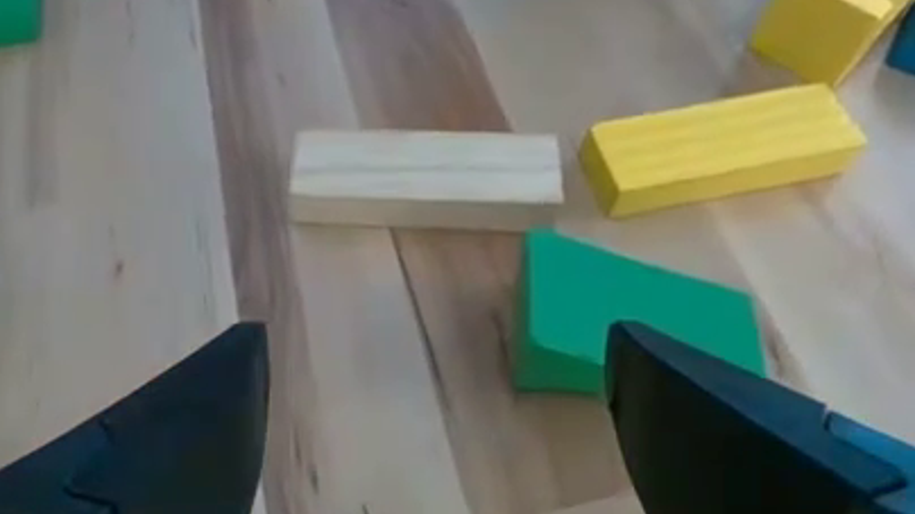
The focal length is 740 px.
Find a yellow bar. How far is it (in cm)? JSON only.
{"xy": [732, 146], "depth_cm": 19.8}
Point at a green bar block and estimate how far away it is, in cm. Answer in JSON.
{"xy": [585, 288], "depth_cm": 17.0}
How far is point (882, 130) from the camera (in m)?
0.218
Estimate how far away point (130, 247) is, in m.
0.205
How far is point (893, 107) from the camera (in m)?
0.223
